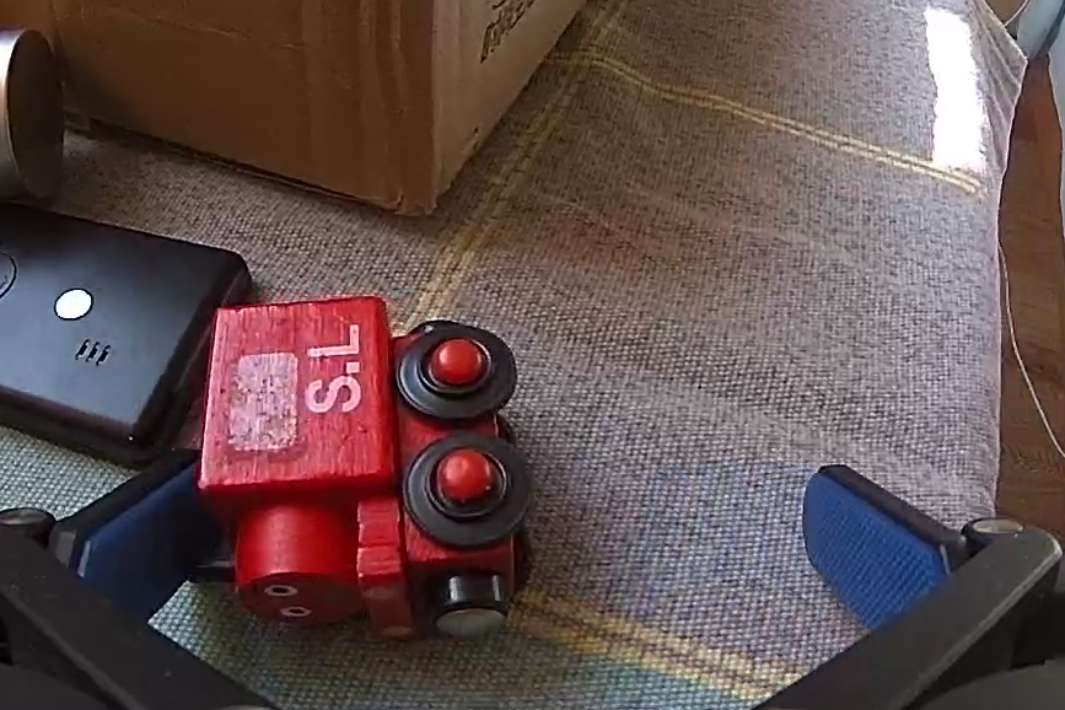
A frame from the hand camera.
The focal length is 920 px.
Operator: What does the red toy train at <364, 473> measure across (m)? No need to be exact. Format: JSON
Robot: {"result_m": 0.05}
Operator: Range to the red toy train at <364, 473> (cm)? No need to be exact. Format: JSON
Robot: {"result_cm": 12}
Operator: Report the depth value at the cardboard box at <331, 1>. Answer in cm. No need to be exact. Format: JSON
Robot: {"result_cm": 16}
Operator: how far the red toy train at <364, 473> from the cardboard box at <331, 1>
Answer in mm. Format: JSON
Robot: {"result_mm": 88}
